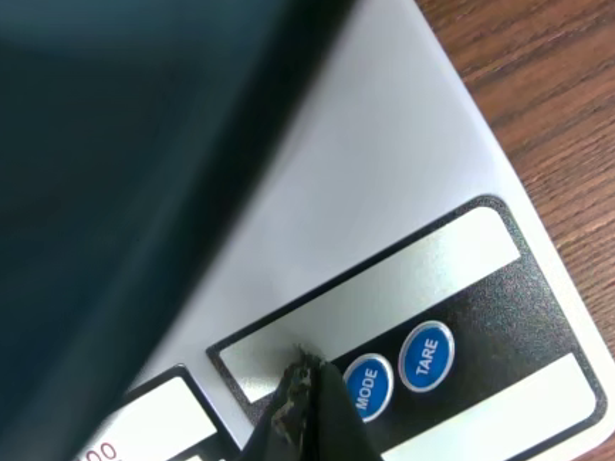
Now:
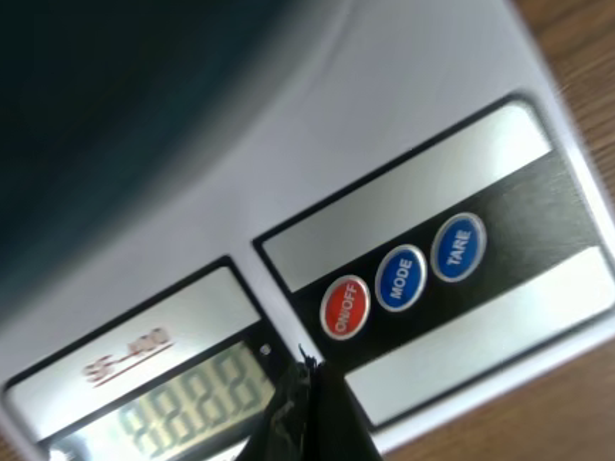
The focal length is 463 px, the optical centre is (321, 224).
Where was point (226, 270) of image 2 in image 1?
[180, 380]
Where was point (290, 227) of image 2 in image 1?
[248, 335]
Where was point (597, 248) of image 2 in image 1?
[572, 355]
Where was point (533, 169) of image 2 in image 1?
[502, 275]
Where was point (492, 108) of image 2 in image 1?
[459, 211]
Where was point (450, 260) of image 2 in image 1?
[419, 369]
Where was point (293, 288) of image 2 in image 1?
[251, 398]
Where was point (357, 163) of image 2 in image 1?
[318, 269]
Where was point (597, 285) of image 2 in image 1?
[576, 392]
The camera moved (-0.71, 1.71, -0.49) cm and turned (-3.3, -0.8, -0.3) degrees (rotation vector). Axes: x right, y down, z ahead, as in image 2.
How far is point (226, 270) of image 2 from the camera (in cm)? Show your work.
In image 1: (180, 380)
Lens distortion: small
Without the rotation = (180, 380) rotated by (3.3, 0.8, 0.3) degrees = (189, 350)
Parallax in y = 350 - 270 = 80 px
Pixels from centre = 350 - 224 = 126 px
Depth = (focal length * move down - pixels from centre * move ahead) / parallax = (463 * 1.71 - 126 * (-0.49)) / 80 = (791.73 - (-61.74)) / 80 = 853.47 / 80 = 10.7 cm
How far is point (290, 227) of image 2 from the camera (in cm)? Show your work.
In image 1: (248, 335)
Lens distortion: small
Without the rotation = (248, 335) rotated by (3.3, 0.8, 0.3) degrees = (255, 307)
Parallax in y = 307 - 227 = 80 px
Pixels from centre = 307 - 224 = 83 px
Depth = (focal length * move down - pixels from centre * move ahead) / parallax = (463 * 1.71 - 83 * (-0.49)) / 80 = (791.73 - (-40.67)) / 80 = 832.4 / 80 = 10.4 cm
